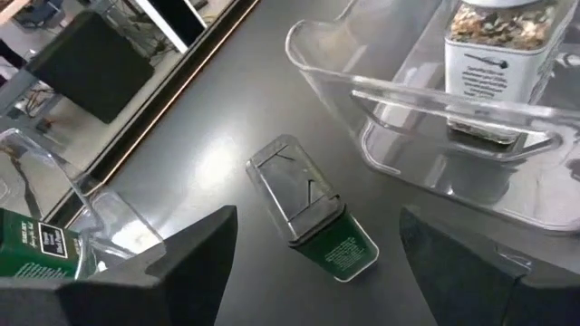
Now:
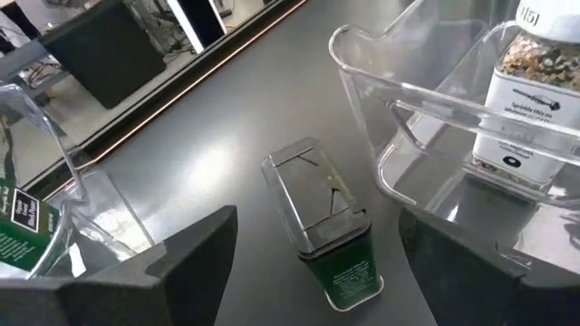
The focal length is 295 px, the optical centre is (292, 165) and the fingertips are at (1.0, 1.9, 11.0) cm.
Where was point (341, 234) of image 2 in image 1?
[319, 220]
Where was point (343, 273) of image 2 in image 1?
[333, 250]
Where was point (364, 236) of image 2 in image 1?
[341, 218]
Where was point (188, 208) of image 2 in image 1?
[197, 211]
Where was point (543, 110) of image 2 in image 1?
[494, 69]
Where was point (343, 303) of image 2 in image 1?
[343, 275]
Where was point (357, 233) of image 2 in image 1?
[333, 217]
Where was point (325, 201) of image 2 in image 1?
[304, 192]
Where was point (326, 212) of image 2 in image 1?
[305, 202]
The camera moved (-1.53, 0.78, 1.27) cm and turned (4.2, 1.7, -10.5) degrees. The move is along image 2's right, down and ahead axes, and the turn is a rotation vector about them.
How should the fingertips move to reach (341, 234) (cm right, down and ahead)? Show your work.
Match in image 1: (319, 220)
Lens distortion: small
With the camera's turn undone = (319, 220) rotated by (-4.2, -1.7, 10.5) degrees = (298, 246)
Disparity in x = 298 - 341 = -43 px
Pixels from centre = 298 - 292 = 6 px
Depth = (focal length * move right - pixels from centre * move ahead) / disparity = (295 * (-1.53) - 6 * 1.27) / (-43) = (-451.35 - 7.62) / (-43) = -458.97 / (-43) = 10.7 cm
Right of the camera = (x - centre x) * depth / focal length = (341 - 292) * 10.7 / 295 = 1.8 cm
Down from the camera = (y - centre y) * depth / focal length = (234 - 165) * 10.7 / 295 = 2.5 cm
Offset = (right, down, depth) - fingertips = (1.8, 2.5, 10.7) - (1.0, 1.9, 11.0) = (0.8, 0.6, -0.3) cm
Would the fingertips close on that exact spot? yes
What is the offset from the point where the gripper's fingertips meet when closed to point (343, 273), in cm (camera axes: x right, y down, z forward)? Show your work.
Match in image 1: (333, 250)
Lens distortion: small
With the camera's turn undone = (333, 250) rotated by (-4.2, -1.7, 10.5) degrees = (307, 279)
Disparity in x = 307 - 343 = -36 px
Pixels from centre = 307 - 292 = 15 px
Depth = (focal length * move right - pixels from centre * move ahead) / disparity = (295 * (-1.53) - 15 * 1.27) / (-36) = (-451.35 - 19.05) / (-36) = -470.4 / (-36) = 13.1 cm
Right of the camera = (x - centre x) * depth / focal length = (343 - 292) * 13.1 / 295 = 2.3 cm
Down from the camera = (y - centre y) * depth / focal length = (273 - 165) * 13.1 / 295 = 4.8 cm
Offset = (right, down, depth) - fingertips = (2.3, 4.8, 13.1) - (1.0, 1.9, 11.0) = (1.3, 2.9, 2.1) cm
Would the fingertips close on that exact spot? no
